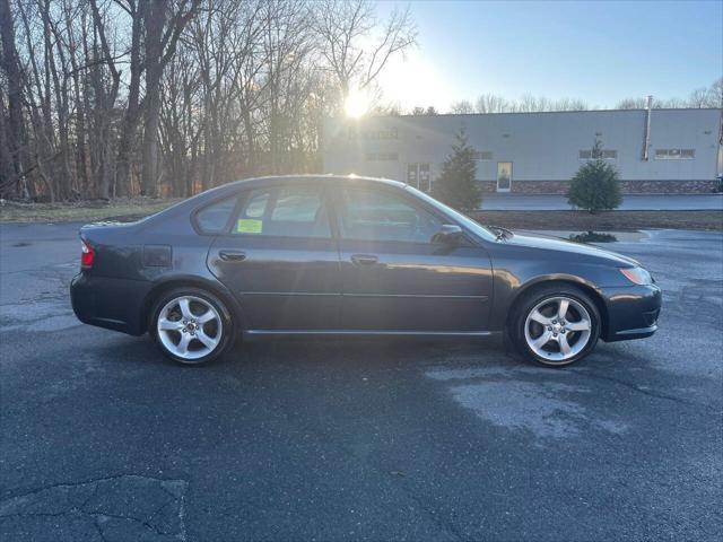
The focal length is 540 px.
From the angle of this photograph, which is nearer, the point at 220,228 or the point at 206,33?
the point at 220,228

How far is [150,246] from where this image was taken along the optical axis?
443 centimetres

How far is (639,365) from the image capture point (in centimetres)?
463

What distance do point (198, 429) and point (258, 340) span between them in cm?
120

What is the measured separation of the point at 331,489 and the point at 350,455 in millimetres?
350

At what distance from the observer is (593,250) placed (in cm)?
479

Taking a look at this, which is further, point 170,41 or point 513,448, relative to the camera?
point 170,41

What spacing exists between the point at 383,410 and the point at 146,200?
26068mm

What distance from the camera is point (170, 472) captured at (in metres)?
2.92

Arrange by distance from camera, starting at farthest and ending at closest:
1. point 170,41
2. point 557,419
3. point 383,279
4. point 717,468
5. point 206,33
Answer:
point 206,33, point 170,41, point 383,279, point 557,419, point 717,468

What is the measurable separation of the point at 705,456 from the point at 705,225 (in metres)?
17.7

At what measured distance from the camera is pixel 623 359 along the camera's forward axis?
15.7ft

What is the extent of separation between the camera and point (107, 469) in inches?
116

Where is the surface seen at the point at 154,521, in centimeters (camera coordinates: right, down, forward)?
(-97, 117, 250)

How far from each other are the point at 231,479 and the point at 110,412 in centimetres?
127

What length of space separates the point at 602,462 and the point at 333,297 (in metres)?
2.25

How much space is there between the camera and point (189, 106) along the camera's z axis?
40844 mm

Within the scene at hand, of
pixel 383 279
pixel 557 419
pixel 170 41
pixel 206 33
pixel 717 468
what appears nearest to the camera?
pixel 717 468

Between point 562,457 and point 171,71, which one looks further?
point 171,71

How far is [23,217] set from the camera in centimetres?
1823

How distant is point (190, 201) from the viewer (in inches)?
182

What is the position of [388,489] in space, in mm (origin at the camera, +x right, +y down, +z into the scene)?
(138, 1133, 2783)

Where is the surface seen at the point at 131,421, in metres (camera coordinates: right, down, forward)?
(-1.50, 0.98, 3.51)
